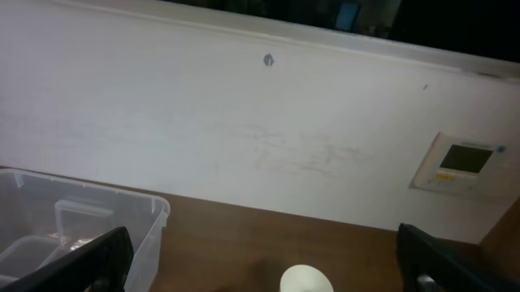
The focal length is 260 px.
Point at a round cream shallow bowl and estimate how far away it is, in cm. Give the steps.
Pixel: (304, 279)
Edges: (282, 278), (326, 278)
Size in pixels = 326 - 282 = 44 px
Physical size ≈ 6.5 cm
Depth = focal length · physical size / size in pixels = 260 · 6.5 / 44 = 38.4 cm
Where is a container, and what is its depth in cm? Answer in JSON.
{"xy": [58, 211], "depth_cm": 41.7}
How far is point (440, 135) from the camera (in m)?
0.49
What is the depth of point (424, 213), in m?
0.59
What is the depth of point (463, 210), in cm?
58.3
